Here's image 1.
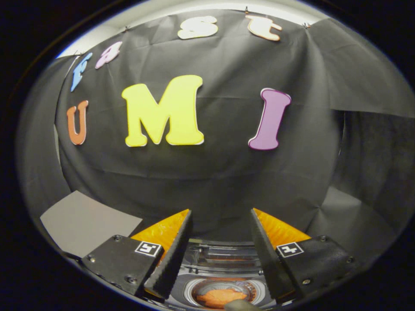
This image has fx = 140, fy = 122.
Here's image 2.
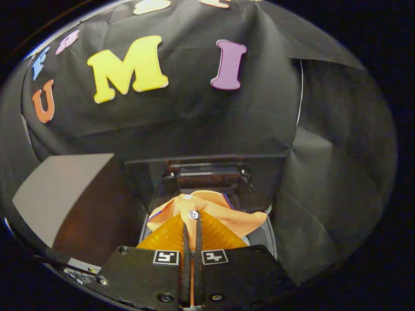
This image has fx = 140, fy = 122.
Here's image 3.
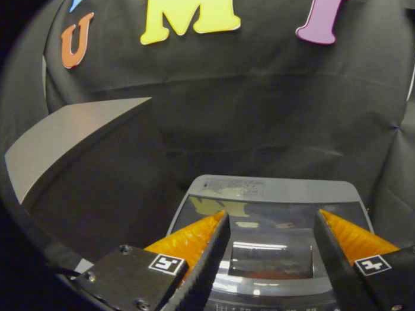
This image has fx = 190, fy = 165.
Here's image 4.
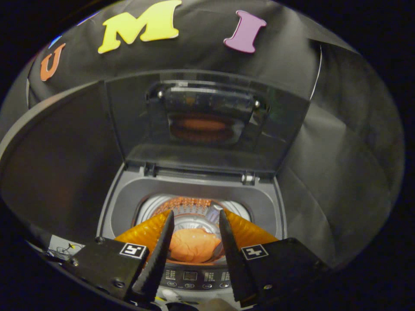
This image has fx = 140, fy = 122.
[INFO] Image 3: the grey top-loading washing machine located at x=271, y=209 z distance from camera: 32.1 cm
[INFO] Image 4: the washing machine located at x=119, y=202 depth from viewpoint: 23.3 cm
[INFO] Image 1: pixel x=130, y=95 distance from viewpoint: 47.3 cm
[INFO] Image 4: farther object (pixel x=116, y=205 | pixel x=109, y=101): pixel x=116, y=205
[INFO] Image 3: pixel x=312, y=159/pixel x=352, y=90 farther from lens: pixel x=312, y=159
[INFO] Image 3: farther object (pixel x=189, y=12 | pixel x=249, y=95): pixel x=249, y=95
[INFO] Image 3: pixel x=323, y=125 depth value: 62.6 cm
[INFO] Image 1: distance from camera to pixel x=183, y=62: 42.9 cm
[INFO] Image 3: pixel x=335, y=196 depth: 29.1 cm
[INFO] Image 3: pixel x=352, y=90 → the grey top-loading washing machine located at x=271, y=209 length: 55.1 cm
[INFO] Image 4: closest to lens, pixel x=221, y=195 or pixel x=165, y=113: pixel x=165, y=113
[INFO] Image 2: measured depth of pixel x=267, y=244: 27.1 cm
